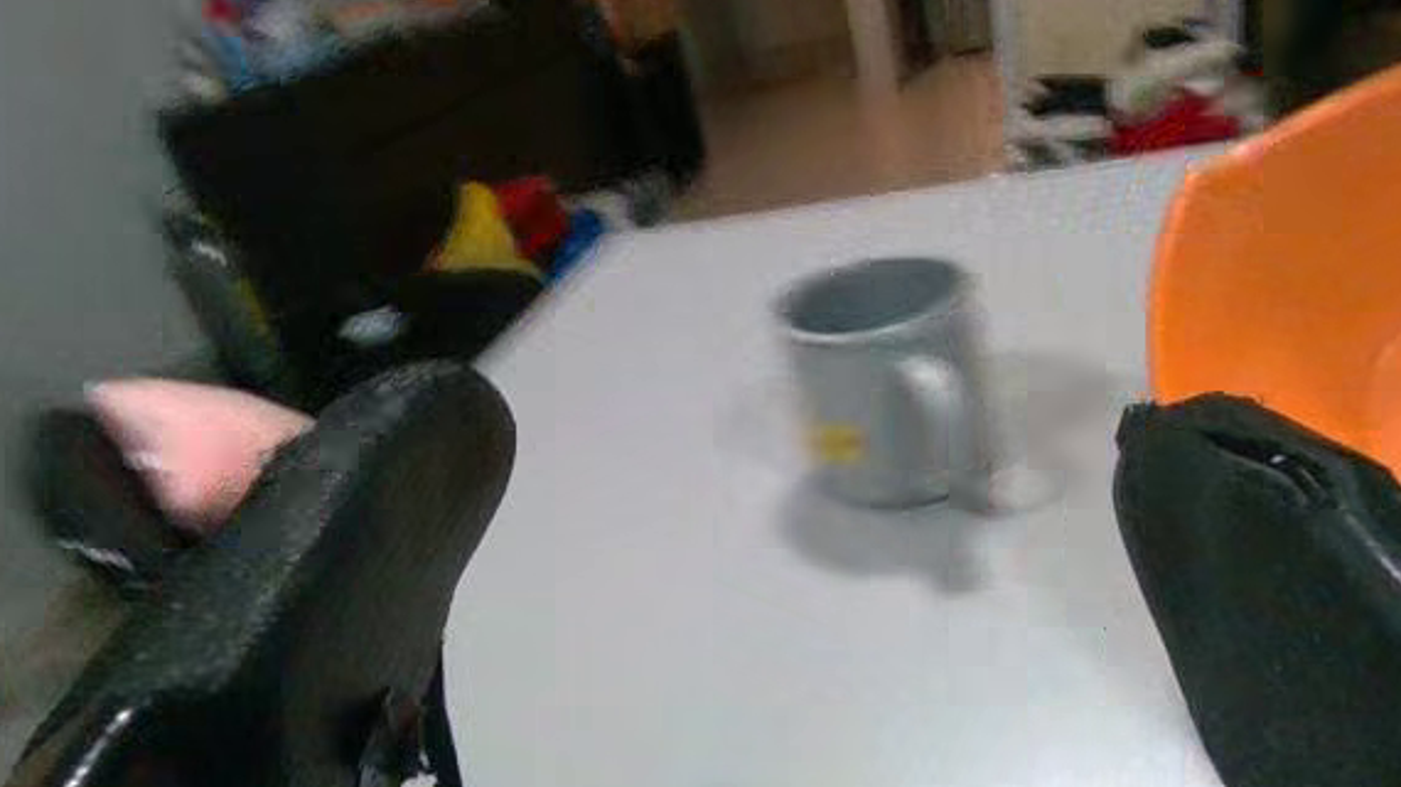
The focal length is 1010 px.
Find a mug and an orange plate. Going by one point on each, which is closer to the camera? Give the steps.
Mug: pixel (900, 399), depth: about 38.6 cm
Orange plate: pixel (1365, 357), depth: about 27.3 cm
Depths: 27.3 < 38.6
Closer: orange plate
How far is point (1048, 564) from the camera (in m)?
0.36
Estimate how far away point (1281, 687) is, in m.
0.07
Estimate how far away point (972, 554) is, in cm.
37.4
